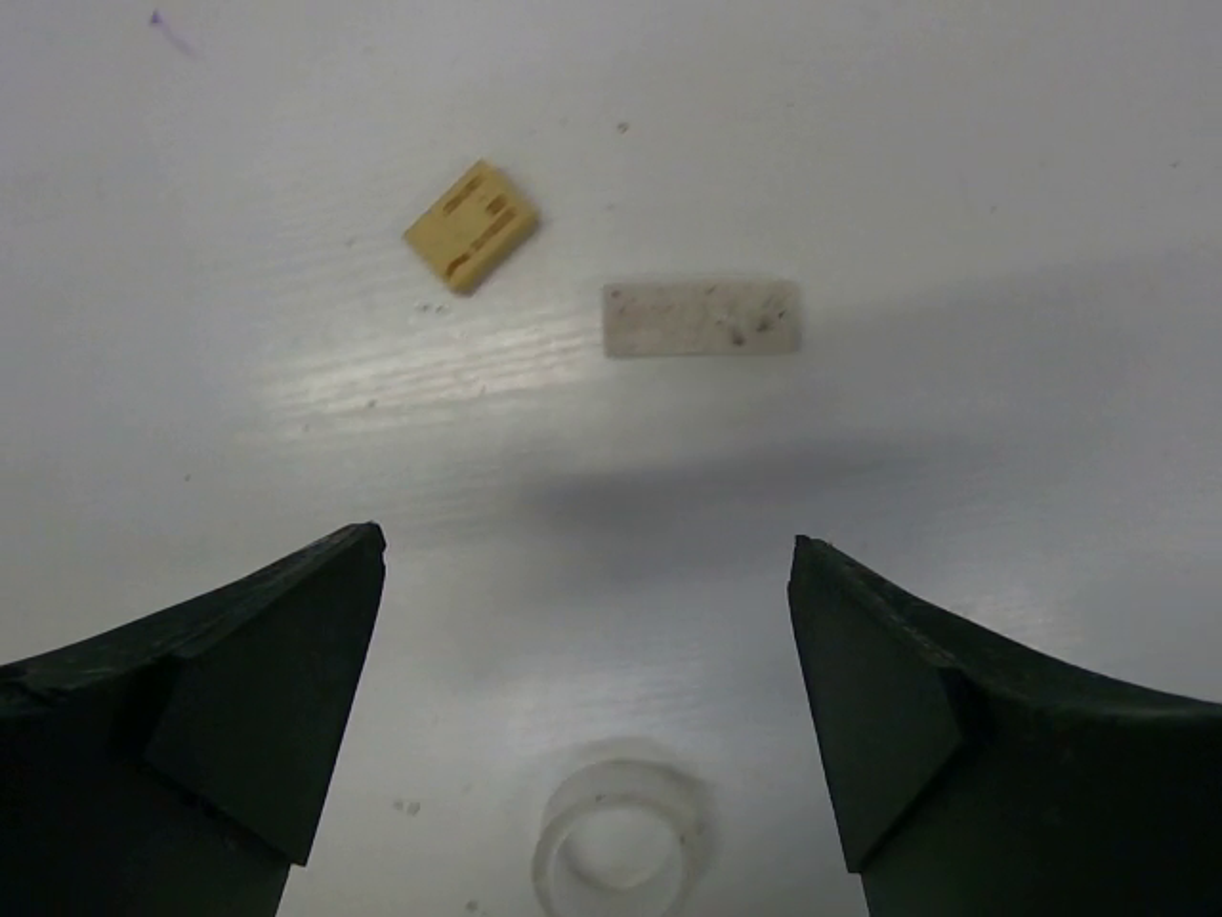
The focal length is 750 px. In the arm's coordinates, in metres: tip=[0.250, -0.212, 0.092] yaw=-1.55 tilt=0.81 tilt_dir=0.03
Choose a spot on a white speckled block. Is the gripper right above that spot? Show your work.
White speckled block: at (715, 316)
Going straight down, the gripper lands at: (593, 501)
Gap right in the picture: about 0.034 m
Gap up in the picture: about 0.054 m
Picture right, in the arm's axes = (cos(yaw), sin(yaw)) = (cos(-1.55), sin(-1.55)) = (0.021, -1.000)
Picture up, in the arm's axes = (-sin(yaw), cos(yaw)) = (1.000, 0.021)
Move = gap right * picture right + gap up * picture up = 0.034 * (0.021, -1.000) + 0.054 * (1.000, 0.021) = (0.055, -0.033) m
Goal = tip + move = (0.250, -0.212) + (0.055, -0.033) = (0.305, -0.245) m
Distance to move = sqrt(0.055^2 + (-0.033)^2) = 0.064 m
Lined up (within 0.02 m)? 0.064 >= 0.02, so no
